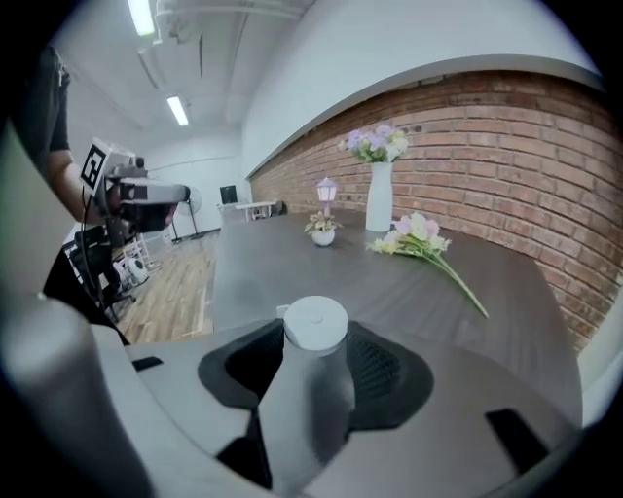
depth gap the spot at (229, 195) vs the tape measure at (314, 320): 350 centimeters.
depth gap the spot at (284, 196) vs the spot at (269, 331): 184 centimeters.
depth gap the spot at (335, 180) vs the spot at (339, 284): 79 centimeters.
the spot at (227, 308) camera range: 19 centimeters.
straight-line distance the spot at (284, 196) to the tape measure at (314, 320): 202 centimeters.
distance camera to the spot at (412, 301): 18 centimeters.
